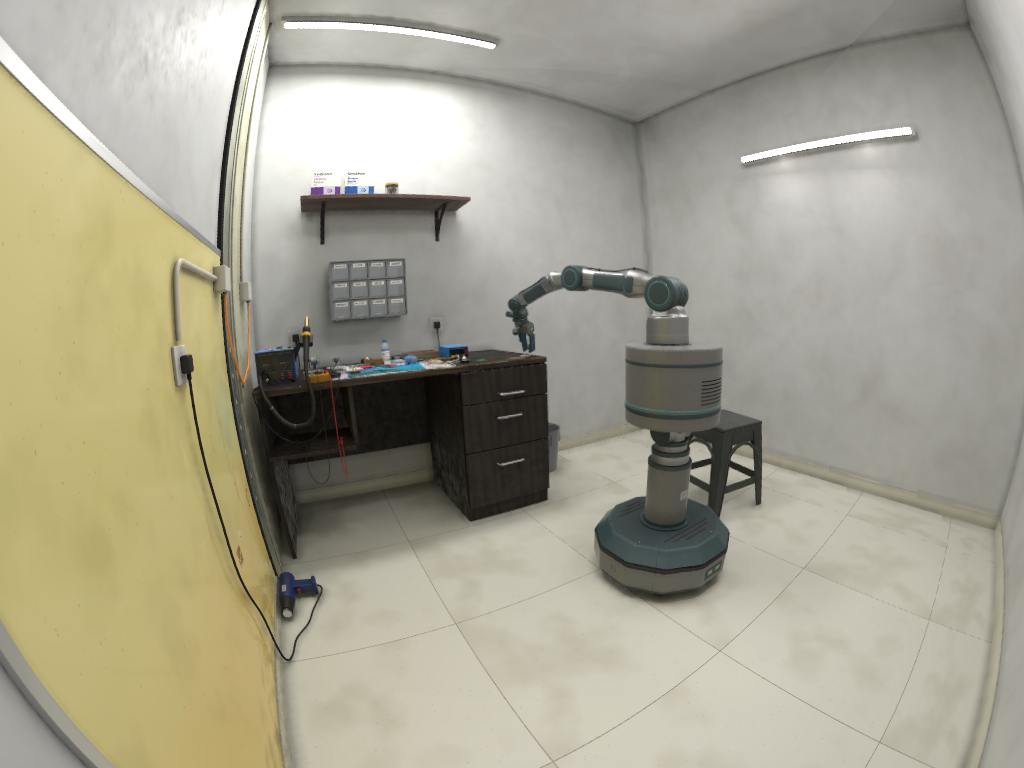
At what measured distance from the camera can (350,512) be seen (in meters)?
1.946

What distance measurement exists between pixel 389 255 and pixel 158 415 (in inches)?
68.64

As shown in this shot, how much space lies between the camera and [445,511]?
6.485 ft

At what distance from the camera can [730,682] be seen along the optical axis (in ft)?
2.560

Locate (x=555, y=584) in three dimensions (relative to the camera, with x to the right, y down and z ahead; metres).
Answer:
(0.161, 0.742, 1.358)

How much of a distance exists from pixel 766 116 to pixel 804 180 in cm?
51.6

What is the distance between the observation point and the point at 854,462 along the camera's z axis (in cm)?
168.3

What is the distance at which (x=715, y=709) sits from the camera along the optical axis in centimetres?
70.5

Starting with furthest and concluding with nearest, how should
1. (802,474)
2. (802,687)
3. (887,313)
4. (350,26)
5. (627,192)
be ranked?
(627,192)
(802,474)
(887,313)
(350,26)
(802,687)

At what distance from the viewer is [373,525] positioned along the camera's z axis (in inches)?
71.64

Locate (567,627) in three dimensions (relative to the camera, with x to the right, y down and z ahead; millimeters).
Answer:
(178, 783, 1124)

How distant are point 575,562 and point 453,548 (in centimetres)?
52.6

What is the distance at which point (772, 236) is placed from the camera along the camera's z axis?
6.584ft

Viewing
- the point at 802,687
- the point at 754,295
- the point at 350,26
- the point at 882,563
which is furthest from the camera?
the point at 754,295

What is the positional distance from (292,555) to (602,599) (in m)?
1.296

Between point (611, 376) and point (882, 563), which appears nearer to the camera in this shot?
point (882, 563)

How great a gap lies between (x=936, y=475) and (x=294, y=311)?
138.94 inches

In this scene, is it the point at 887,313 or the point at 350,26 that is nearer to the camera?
the point at 350,26

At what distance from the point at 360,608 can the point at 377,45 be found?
2.742 metres

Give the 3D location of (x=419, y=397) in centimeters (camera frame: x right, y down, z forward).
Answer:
(-52.9, 7.7, 226.0)

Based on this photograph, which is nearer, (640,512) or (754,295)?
(640,512)

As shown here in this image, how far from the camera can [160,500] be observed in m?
0.476

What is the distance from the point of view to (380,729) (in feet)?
2.353
